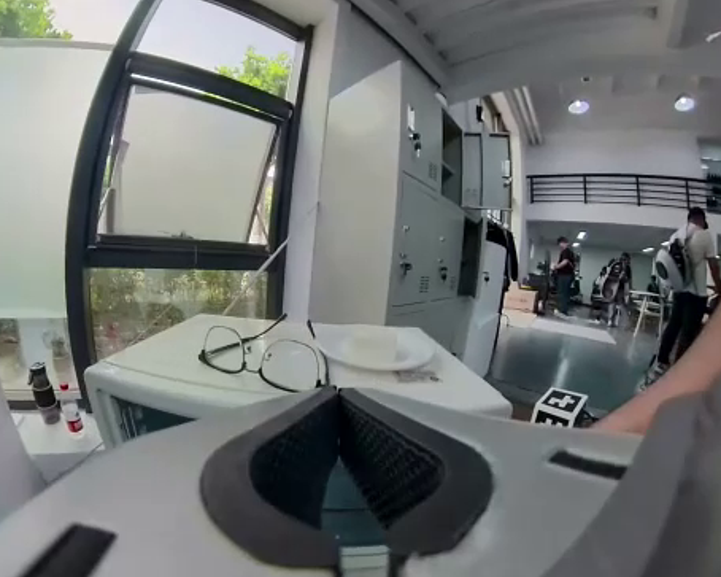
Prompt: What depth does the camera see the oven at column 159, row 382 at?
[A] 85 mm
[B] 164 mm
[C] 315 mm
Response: B

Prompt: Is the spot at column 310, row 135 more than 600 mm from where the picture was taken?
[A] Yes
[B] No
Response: A

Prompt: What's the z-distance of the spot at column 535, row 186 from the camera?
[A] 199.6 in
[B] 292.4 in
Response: A

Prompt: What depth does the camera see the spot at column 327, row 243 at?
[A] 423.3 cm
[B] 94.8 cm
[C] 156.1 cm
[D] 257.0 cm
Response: B

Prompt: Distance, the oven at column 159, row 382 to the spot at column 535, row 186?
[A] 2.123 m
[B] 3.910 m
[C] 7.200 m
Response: C

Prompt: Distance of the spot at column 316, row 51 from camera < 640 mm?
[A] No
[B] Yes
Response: A

